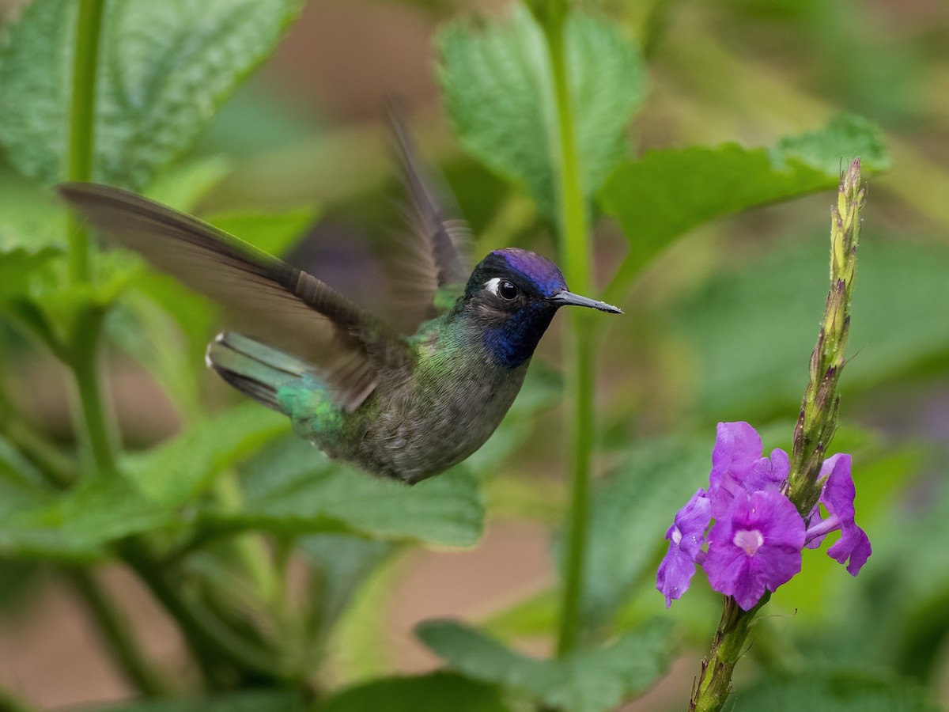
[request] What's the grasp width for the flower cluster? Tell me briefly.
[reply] It's about 0.033 meters across.
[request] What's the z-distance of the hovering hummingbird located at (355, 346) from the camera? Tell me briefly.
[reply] Somewhere near 0.368 meters.
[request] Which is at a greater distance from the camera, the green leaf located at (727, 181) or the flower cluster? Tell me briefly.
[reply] The green leaf, by depth.
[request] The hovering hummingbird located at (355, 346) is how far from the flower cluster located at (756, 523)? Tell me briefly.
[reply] It comes to 0.103 meters.
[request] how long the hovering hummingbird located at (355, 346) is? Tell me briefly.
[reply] It's about 0.097 meters long.
